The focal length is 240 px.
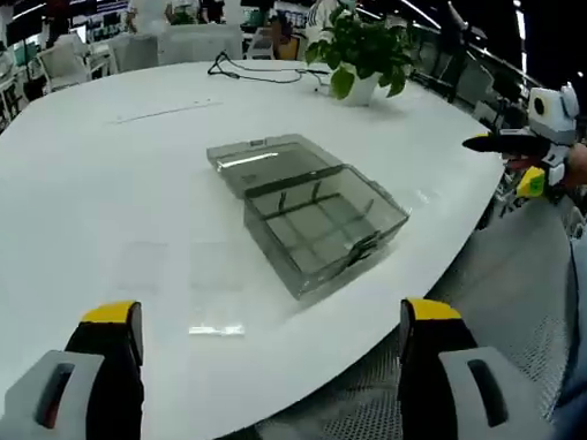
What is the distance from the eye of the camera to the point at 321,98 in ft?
1.658

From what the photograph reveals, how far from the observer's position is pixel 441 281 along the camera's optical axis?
0.850 ft

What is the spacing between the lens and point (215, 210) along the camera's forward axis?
9.93 inches

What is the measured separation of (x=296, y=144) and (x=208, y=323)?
0.245 meters

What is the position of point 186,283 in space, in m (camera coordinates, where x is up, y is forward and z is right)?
(-0.058, 0.195, -0.093)

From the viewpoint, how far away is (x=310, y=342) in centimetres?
18.7

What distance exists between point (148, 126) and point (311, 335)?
0.386 metres

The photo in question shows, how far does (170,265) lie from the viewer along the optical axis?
0.662 ft

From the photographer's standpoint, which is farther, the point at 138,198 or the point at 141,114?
the point at 141,114

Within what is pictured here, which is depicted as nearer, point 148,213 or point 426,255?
point 148,213

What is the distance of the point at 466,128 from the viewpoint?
0.679 meters

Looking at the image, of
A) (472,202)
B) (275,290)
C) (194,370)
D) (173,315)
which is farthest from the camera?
(472,202)

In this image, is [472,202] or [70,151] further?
[472,202]

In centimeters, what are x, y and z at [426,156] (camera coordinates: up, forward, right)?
(12.3, 43.3, 27.5)

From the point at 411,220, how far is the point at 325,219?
0.127 metres

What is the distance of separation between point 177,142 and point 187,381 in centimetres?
30.9

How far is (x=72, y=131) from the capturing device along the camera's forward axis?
287 mm

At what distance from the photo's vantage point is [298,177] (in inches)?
10.92

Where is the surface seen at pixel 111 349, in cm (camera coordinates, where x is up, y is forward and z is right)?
(-4.7, 5.7, -6.0)

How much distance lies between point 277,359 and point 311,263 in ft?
0.323

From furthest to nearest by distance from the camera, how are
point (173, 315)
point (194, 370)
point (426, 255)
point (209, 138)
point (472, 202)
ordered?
point (472, 202) → point (209, 138) → point (426, 255) → point (173, 315) → point (194, 370)

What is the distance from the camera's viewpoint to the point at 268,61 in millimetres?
654

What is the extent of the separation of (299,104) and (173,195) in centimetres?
33.3
